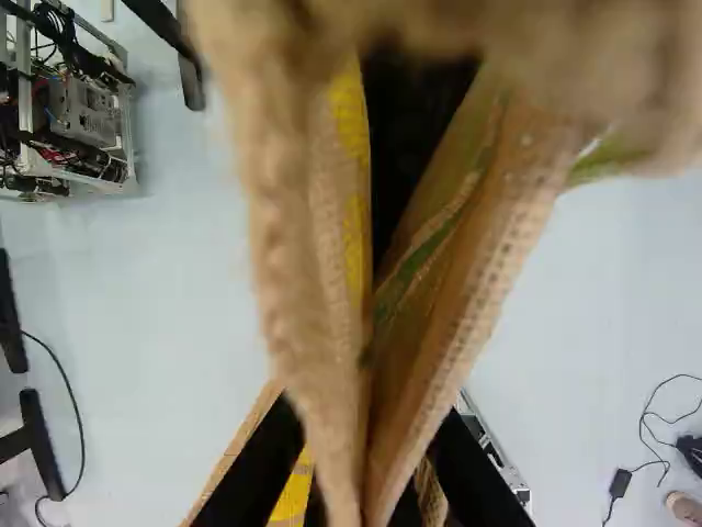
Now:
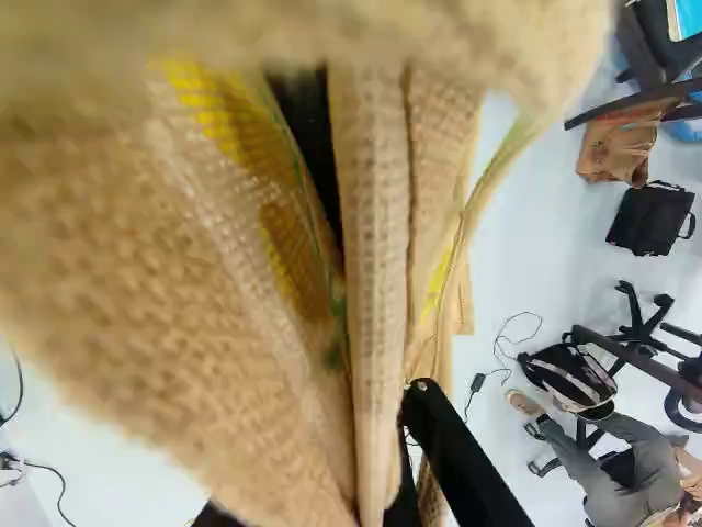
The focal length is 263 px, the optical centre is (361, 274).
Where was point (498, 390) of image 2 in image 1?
[653, 493]
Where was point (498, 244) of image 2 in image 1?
[624, 281]
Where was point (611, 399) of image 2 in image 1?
out of view
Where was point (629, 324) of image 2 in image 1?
out of view
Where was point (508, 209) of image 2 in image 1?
[630, 233]
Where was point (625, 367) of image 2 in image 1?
out of view
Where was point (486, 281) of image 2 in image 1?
[614, 334]
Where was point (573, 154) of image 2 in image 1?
out of view
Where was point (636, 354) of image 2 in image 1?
out of view
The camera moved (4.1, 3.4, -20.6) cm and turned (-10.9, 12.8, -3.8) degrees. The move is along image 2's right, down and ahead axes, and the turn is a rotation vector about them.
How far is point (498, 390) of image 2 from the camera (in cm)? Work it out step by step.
Same point in image 1: (653, 493)
Lens distortion: too large to triangulate
Depth by eye ≈ 165.3 cm
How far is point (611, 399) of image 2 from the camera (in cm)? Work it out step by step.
Same point in image 1: out of view, so can't triangulate
Depth by eye ≈ 128.8 cm
